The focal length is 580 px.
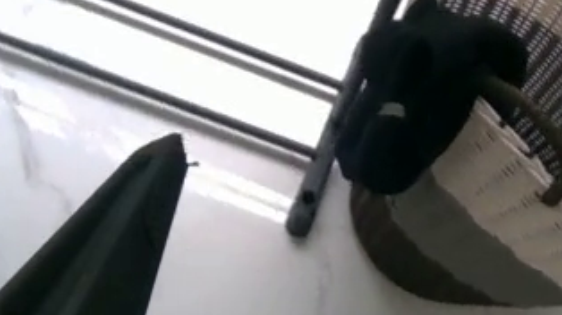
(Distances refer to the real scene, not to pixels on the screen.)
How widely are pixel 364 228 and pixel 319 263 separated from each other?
3.64 inches

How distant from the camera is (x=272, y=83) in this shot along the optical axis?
1.02 m

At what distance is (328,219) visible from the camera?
3.137 ft

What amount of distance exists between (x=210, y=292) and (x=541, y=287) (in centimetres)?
47.7

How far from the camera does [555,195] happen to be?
19.70 inches

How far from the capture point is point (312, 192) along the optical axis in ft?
3.06

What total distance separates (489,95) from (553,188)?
10.2cm

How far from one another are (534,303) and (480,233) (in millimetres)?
168

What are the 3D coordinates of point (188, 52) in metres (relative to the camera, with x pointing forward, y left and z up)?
(1.024, 0.153, 0.179)

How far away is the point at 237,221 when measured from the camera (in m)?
0.93

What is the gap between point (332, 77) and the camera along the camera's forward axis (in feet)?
3.40

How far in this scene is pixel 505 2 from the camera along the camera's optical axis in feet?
2.56

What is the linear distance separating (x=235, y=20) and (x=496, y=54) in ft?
2.08

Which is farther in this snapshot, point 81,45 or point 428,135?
point 81,45

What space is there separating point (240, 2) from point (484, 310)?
0.69 metres

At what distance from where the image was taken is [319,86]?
40.38 inches

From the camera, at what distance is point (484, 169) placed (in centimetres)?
56.0

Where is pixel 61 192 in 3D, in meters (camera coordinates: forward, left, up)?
(0.912, 0.322, -0.053)

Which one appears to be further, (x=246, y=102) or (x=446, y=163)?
(x=246, y=102)

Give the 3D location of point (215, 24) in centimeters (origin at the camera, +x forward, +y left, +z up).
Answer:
(105.1, 11.1, 23.6)

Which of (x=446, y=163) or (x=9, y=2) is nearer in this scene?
(x=446, y=163)
